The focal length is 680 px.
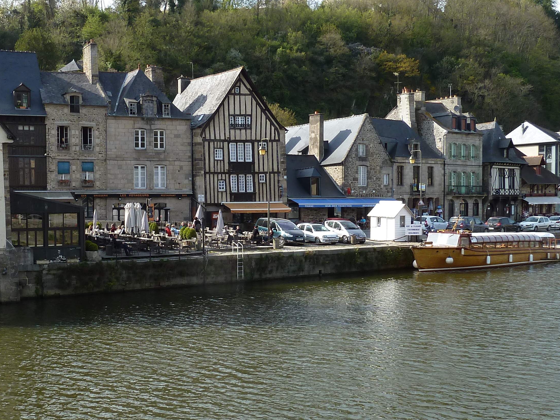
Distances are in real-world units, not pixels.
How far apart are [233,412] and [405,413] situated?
317 cm

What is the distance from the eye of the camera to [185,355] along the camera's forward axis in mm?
16533

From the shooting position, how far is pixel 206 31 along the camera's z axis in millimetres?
58669

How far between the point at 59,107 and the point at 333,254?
49.8 ft

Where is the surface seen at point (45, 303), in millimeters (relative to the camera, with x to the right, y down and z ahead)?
(-8146, 3237, 22949)

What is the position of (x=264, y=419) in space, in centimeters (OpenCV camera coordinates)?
(-28, 381, 1234)

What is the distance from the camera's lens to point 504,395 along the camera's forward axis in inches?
558

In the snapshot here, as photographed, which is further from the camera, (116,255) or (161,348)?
(116,255)

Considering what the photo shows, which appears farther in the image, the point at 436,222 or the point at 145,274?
the point at 436,222

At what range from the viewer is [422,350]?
17.9 m

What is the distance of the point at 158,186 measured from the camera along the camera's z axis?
3647cm

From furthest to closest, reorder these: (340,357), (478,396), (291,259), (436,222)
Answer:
1. (436,222)
2. (291,259)
3. (340,357)
4. (478,396)

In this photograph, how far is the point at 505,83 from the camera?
7315 cm

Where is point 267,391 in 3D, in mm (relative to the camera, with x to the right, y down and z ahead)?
(-263, 3741, 13979)

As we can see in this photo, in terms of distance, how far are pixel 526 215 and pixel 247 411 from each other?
2045 inches

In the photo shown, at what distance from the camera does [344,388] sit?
14346mm

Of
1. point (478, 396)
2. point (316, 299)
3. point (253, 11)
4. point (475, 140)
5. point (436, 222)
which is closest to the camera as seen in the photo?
point (478, 396)

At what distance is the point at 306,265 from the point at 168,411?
18.2 metres

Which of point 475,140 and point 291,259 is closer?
point 291,259

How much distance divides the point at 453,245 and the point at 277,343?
1781cm

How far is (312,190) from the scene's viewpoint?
43.4 m

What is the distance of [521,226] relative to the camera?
50204mm

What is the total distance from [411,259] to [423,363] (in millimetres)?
17898
